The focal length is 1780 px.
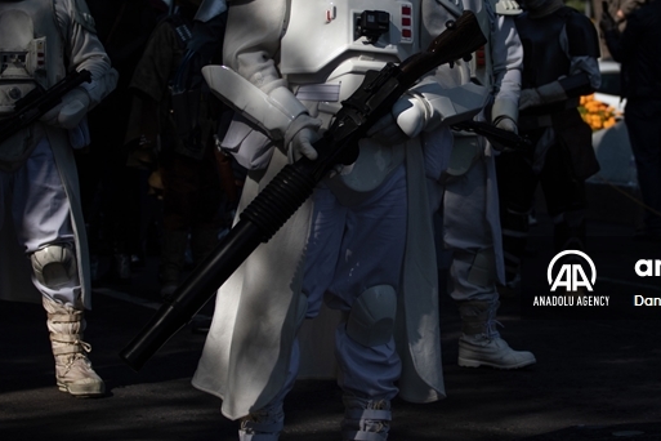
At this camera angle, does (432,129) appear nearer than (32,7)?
Yes

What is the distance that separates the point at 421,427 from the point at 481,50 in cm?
185

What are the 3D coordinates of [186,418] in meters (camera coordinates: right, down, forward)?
(-0.57, 0.78, 7.09)

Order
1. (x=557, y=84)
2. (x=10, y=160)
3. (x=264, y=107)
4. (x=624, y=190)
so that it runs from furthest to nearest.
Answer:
(x=624, y=190) > (x=557, y=84) > (x=10, y=160) > (x=264, y=107)

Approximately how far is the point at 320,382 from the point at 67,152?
1.47 metres

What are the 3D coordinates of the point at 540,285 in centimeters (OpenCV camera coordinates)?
(126, 39, 1067)

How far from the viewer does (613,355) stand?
8345 mm

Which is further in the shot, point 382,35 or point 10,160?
point 10,160

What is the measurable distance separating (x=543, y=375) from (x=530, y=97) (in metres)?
2.09

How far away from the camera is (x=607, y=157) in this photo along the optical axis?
50.3ft

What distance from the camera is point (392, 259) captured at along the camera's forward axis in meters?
5.57

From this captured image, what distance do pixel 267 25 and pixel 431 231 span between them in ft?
2.82

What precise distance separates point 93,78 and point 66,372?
124 centimetres

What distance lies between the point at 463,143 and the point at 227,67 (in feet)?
8.64

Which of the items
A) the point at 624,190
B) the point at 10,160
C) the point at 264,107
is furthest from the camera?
the point at 624,190

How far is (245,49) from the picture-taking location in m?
5.43

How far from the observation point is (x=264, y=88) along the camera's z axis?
211 inches

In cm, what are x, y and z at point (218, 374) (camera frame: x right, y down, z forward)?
(-35, 48, 561)

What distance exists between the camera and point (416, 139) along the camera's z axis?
5632mm

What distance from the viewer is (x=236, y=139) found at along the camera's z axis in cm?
559

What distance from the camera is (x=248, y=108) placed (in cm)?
534

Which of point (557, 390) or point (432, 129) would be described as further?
point (557, 390)

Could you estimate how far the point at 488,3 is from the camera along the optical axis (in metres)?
8.16
